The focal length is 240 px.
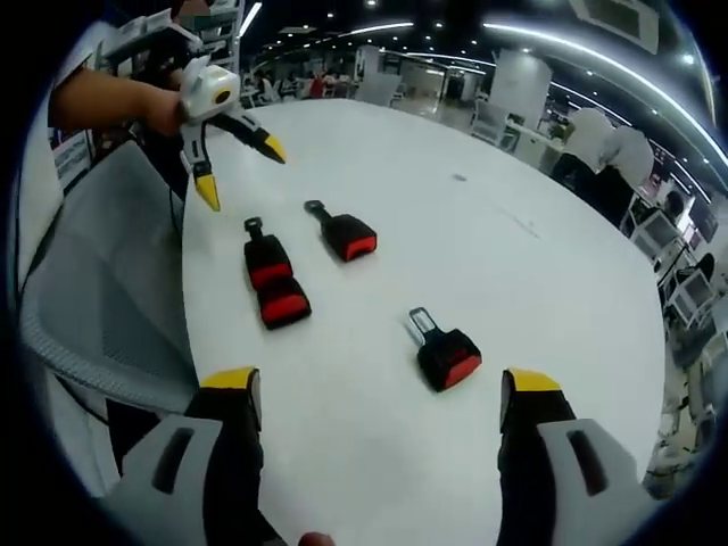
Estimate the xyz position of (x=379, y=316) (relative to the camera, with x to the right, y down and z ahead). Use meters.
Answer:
(0.009, 0.046, 0.261)

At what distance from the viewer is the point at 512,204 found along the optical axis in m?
0.56

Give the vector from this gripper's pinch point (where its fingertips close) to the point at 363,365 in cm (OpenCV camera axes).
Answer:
(-1.1, 2.5, 9.2)

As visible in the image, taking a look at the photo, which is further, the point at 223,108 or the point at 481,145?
the point at 481,145

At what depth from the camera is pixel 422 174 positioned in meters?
0.56

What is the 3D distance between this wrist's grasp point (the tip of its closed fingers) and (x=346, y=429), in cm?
8.6

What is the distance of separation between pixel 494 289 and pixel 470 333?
9.6 centimetres

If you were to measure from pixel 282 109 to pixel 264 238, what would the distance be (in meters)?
1.23

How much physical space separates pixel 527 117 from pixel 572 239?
3.88 m

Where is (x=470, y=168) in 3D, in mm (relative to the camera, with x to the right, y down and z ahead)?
(313, -331, 664)

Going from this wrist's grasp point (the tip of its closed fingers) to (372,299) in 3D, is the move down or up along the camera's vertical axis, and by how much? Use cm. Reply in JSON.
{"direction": "up", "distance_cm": 3.3}

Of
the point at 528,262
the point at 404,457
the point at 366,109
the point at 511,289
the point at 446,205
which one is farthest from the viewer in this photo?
the point at 366,109

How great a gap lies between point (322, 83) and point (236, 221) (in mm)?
3588

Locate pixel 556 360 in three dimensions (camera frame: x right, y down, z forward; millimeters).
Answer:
(245, 113, 234)

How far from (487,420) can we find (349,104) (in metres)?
1.60

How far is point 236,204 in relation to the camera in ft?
1.28

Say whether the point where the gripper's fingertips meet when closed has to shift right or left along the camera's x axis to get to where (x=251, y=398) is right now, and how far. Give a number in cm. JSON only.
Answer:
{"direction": "left", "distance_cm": 5.3}

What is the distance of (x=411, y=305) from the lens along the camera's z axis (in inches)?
10.90

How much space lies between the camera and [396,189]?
482 mm

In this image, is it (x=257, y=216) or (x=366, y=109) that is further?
(x=366, y=109)

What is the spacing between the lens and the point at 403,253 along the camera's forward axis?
13.49 inches

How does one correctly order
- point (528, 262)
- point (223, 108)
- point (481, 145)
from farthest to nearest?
1. point (481, 145)
2. point (528, 262)
3. point (223, 108)

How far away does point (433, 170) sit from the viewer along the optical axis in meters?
0.59

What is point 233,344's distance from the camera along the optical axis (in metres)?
0.21

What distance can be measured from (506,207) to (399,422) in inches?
22.18

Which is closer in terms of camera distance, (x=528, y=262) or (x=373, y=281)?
(x=373, y=281)

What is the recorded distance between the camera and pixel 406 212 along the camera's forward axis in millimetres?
427
